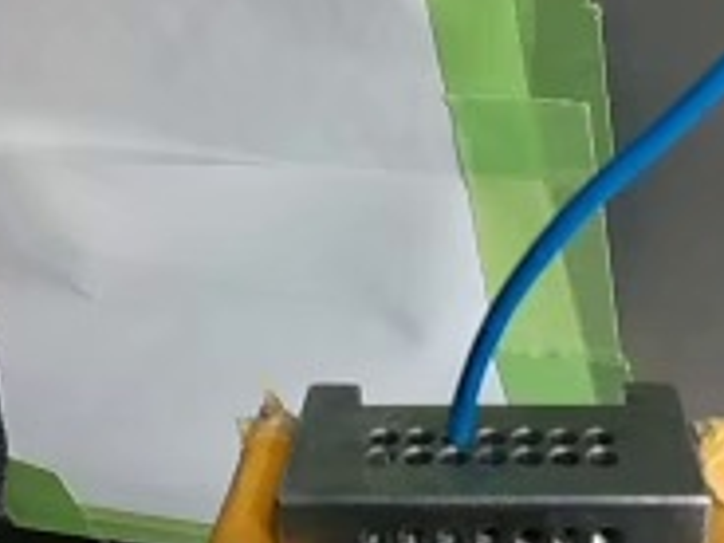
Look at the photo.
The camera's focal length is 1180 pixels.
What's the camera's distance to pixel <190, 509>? Looks like 521 millimeters.
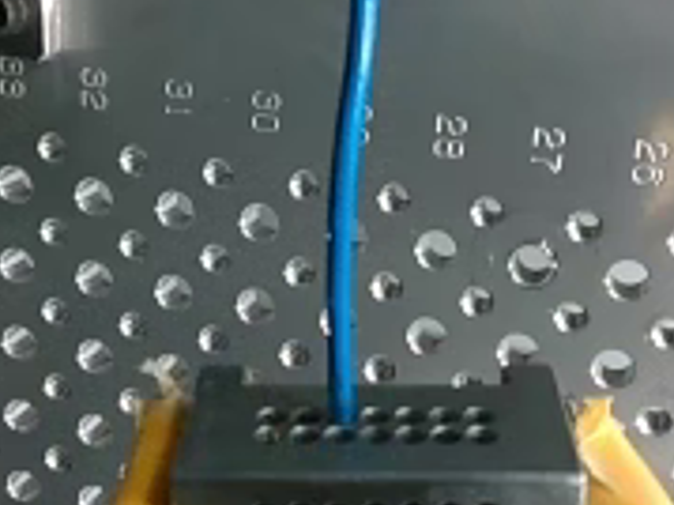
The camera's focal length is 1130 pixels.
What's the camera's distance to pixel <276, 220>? Looks like 249 millimeters.
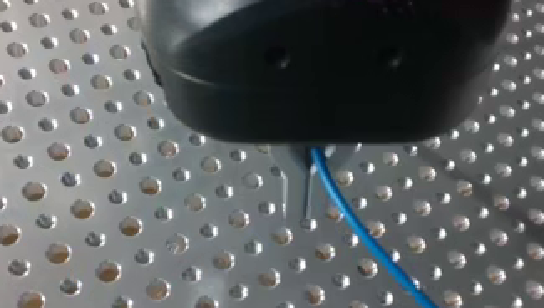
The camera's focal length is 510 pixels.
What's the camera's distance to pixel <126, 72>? Looks like 242 millimeters.
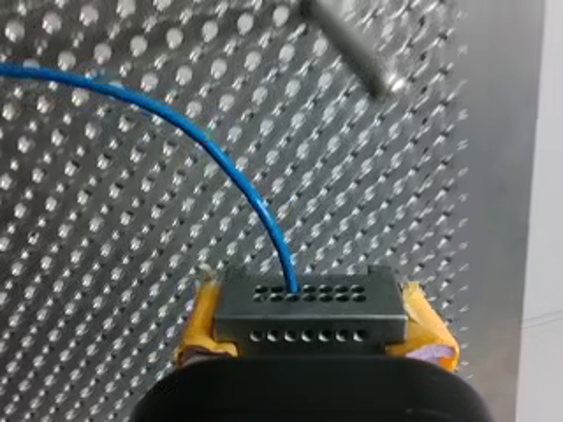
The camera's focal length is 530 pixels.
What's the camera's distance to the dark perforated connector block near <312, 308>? Looks like 113 millimeters.
